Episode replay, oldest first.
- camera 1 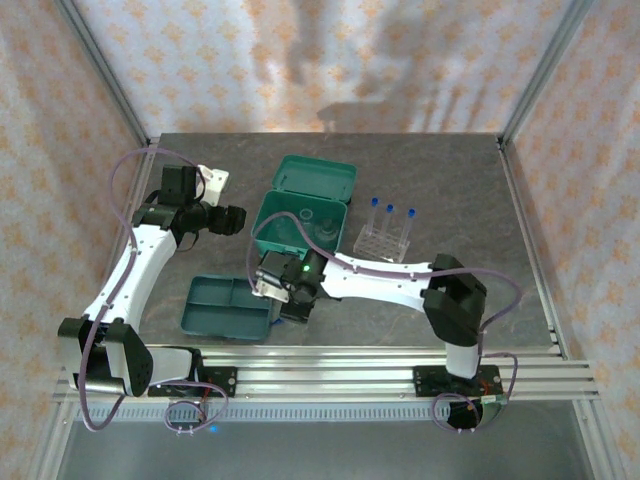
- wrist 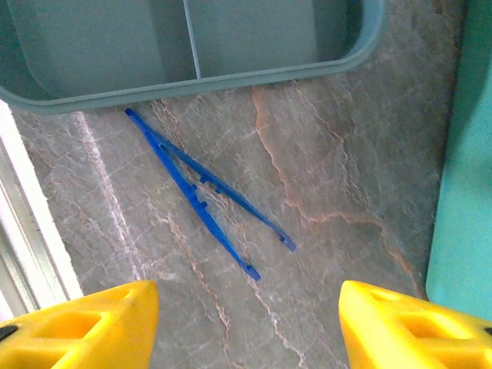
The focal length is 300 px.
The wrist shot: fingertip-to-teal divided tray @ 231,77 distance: 3in.
